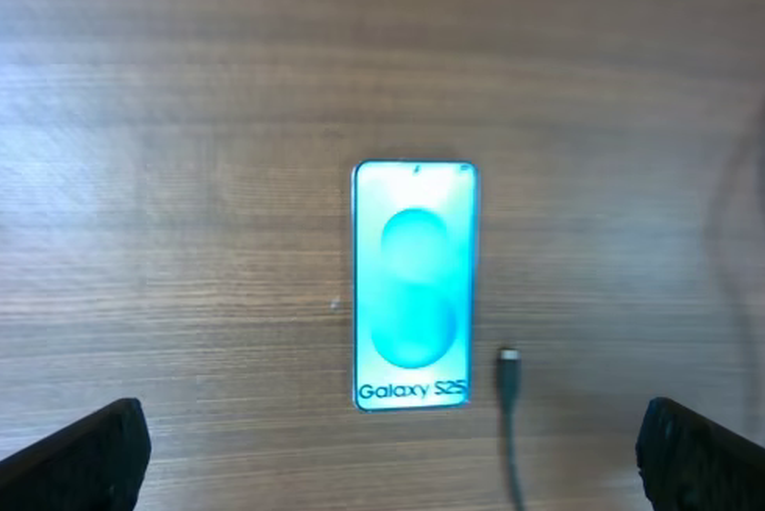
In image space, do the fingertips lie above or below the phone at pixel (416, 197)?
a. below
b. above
a
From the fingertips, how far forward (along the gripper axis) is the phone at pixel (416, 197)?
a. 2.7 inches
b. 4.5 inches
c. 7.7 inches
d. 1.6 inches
c
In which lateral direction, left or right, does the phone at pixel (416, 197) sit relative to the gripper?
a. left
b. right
b
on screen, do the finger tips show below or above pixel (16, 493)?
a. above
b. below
a
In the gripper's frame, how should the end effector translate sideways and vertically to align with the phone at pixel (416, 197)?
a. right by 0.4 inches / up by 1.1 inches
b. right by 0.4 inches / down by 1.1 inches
b
